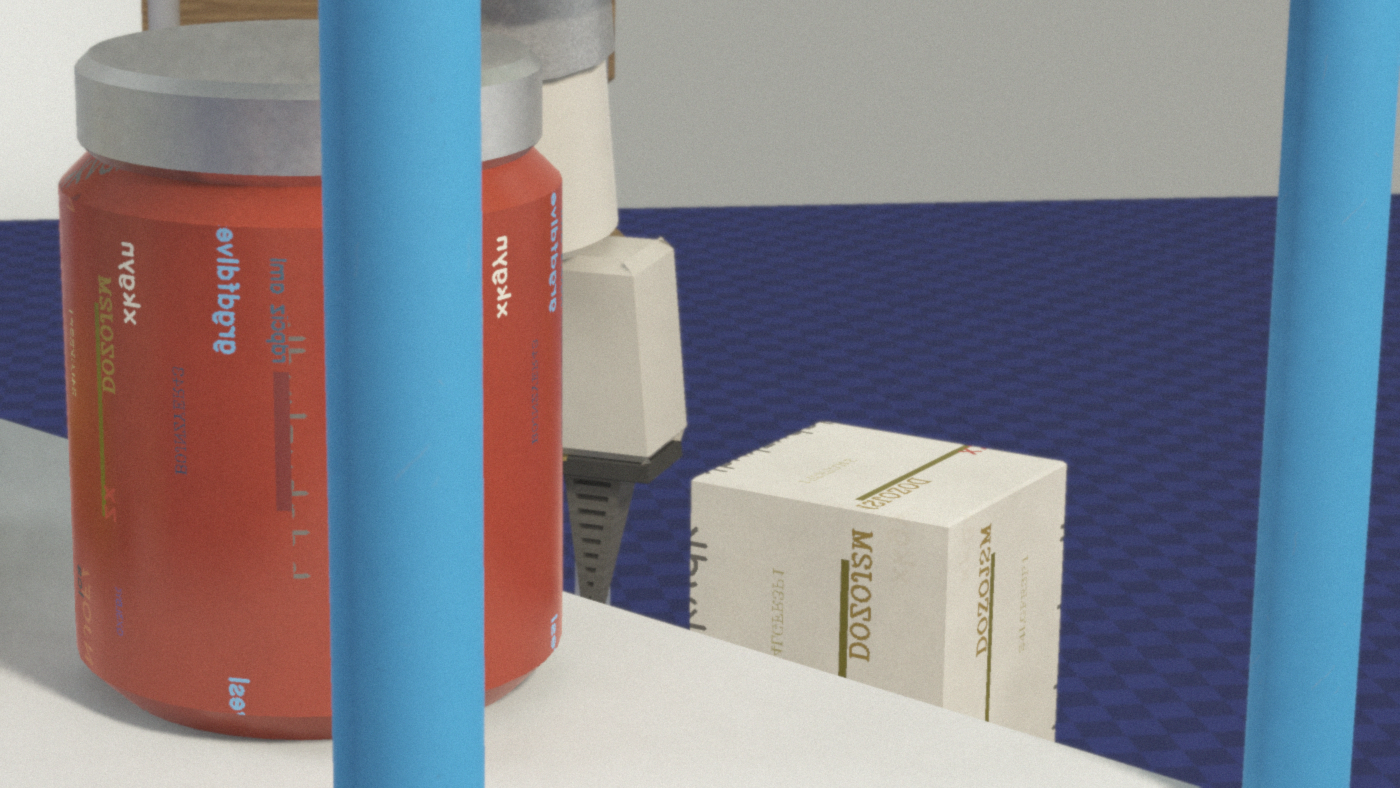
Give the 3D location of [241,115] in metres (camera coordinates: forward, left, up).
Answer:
(0.443, 0.065, 0.040)

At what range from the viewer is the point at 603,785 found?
45.4cm

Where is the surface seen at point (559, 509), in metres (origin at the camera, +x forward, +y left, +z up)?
(0.491, 0.022, -0.018)

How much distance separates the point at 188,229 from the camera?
0.446 metres

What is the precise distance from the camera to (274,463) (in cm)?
45.3

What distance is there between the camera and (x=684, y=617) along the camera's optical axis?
3177mm

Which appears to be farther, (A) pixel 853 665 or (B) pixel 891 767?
(A) pixel 853 665

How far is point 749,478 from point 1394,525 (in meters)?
2.841

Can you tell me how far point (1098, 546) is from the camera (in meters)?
3.430

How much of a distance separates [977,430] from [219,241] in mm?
3475

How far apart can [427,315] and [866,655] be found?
19.51 inches

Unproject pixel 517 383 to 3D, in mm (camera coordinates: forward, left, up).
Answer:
(468, 28, 2)

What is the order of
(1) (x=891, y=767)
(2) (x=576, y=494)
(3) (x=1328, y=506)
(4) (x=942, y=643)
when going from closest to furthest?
(3) (x=1328, y=506)
(1) (x=891, y=767)
(4) (x=942, y=643)
(2) (x=576, y=494)

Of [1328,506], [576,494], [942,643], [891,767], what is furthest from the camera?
[576,494]

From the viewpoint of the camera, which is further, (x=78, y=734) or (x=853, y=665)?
(x=853, y=665)

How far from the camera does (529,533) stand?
1.566ft

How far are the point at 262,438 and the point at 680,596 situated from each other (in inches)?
110.20

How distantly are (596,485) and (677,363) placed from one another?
0.144 feet

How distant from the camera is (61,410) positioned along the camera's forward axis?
12.905 feet

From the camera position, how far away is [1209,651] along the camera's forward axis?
3096 mm

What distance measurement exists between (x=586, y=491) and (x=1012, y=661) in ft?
0.549

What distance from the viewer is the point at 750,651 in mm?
511
